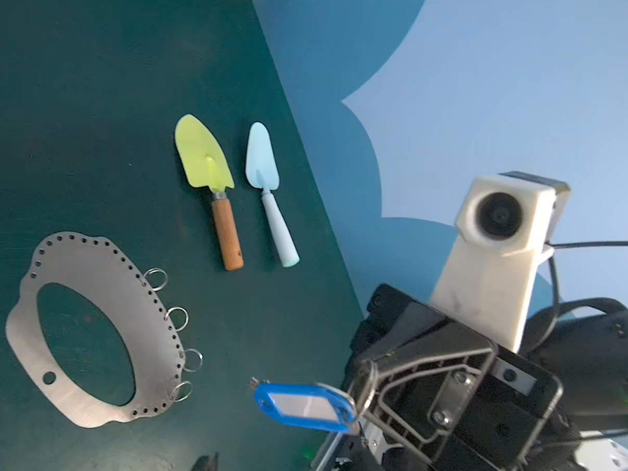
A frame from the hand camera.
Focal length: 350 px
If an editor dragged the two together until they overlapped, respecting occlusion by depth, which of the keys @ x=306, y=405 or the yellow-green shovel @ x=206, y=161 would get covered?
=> the yellow-green shovel
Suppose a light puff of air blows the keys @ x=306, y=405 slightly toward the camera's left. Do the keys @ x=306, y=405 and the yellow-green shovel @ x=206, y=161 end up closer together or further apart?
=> closer together
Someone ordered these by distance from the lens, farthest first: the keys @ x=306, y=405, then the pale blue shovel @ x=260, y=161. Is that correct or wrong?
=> wrong
